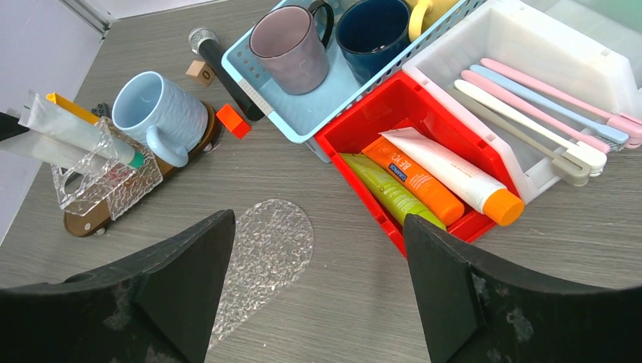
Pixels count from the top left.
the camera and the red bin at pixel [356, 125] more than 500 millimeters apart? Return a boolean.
False
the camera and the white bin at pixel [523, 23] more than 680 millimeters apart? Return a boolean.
False
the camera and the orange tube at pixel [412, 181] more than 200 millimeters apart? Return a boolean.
True
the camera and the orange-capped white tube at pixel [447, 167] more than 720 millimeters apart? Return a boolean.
False
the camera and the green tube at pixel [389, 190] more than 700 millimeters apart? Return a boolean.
False
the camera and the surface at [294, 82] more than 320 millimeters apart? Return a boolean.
True
